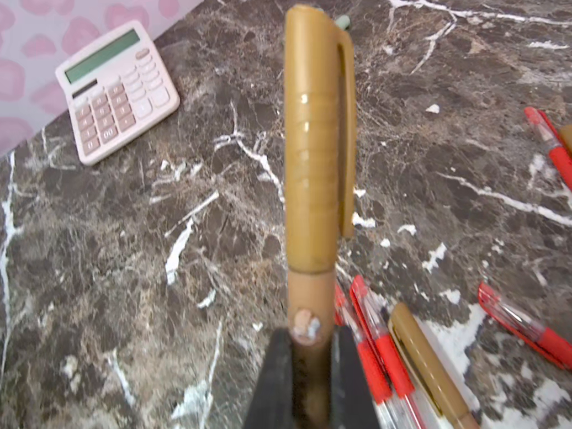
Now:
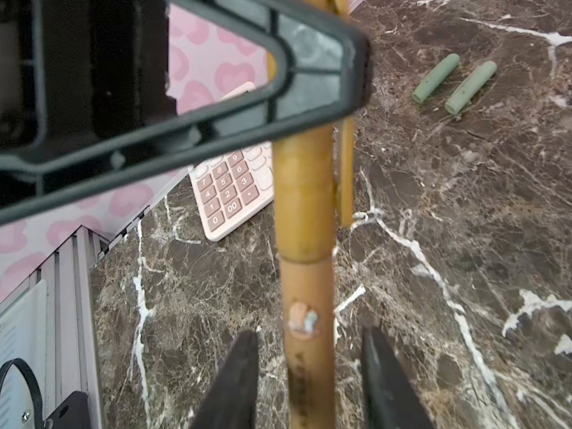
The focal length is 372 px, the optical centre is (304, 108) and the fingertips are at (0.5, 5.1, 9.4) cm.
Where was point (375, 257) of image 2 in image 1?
[231, 169]
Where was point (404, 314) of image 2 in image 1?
[246, 210]
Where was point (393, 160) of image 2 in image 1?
[259, 94]
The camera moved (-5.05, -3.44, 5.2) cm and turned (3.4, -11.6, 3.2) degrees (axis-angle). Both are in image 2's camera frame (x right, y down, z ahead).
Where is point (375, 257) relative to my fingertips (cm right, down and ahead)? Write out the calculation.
Match in image 1: (231, 169)
Lens distortion: small
Without the rotation = (231, 169) rotated by (-3.4, 11.6, -3.2) degrees = (311, 193)
Disparity in x = 311 − 375 = -64 px
Pixels from centre = 311 − 304 = 7 px
Depth = (focal length × move right − pixels from centre × move ahead) ÷ disparity = (372 × (-5.05) − 7 × 5.2) ÷ (-64) = (-1878.6 − 36.4) ÷ (-64) = -1915 ÷ (-64) = 29.9 cm
Right of the camera ≈ 5.7 cm
Down from the camera ≈ 11.2 cm
From the fingertips = (right, down, depth) − fingertips = (5.7, 11.2, 29.9) − (0.5, 5.1, 9.4) = (5.2, 6.1, 20.5) cm
If I closed now, would that point be between the fingertips? no
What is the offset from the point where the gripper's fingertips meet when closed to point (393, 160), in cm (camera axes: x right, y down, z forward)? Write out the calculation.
Match in image 1: (259, 94)
Lens distortion: small
Without the rotation = (259, 94) rotated by (-3.4, 11.6, -3.2) degrees = (334, 117)
Disparity in x = 334 − 393 = -59 px
Pixels from centre = 334 − 304 = 30 px
Depth = (focal length × move right − pixels from centre × move ahead) ÷ disparity = (372 × (-5.05) − 30 × 5.2) ÷ (-59) = (-1878.6 − 156) ÷ (-59) = -2034.6 ÷ (-59) = 34.5 cm
Right of the camera ≈ 8.3 cm
Down from the camera ≈ 4.5 cm
From the fingertips = (right, down, depth) − fingertips = (8.3, 4.5, 34.5) − (0.5, 5.1, 9.4) = (7.8, -0.6, 25.1) cm
If I closed now, would that point be between the fingertips? no
